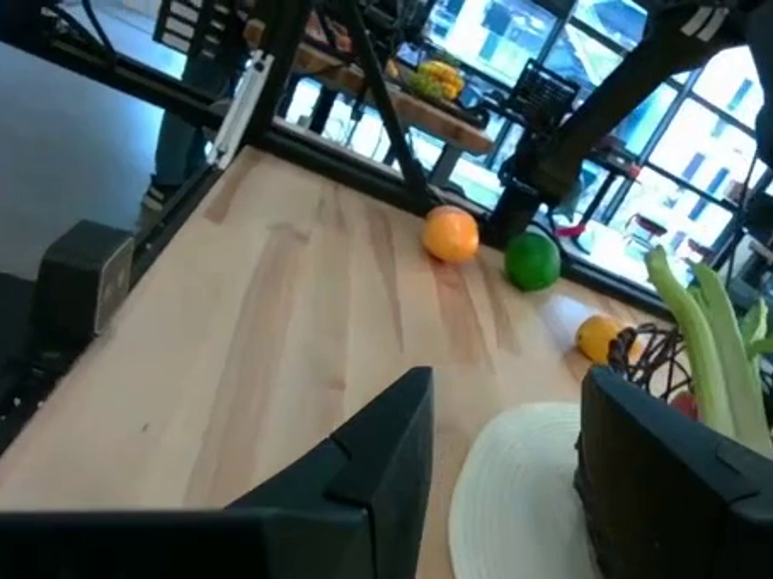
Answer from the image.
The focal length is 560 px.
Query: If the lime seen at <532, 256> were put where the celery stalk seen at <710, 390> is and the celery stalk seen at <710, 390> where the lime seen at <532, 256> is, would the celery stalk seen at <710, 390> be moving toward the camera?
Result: no
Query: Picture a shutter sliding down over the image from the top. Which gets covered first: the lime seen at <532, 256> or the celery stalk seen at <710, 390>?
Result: the lime
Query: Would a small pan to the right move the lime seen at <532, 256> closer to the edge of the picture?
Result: no
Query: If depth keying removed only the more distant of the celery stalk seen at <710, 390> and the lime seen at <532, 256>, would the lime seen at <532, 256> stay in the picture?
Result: no
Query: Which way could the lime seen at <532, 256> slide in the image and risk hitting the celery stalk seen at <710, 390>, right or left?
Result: right
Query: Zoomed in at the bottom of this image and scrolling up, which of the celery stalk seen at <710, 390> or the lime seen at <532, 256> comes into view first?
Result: the celery stalk
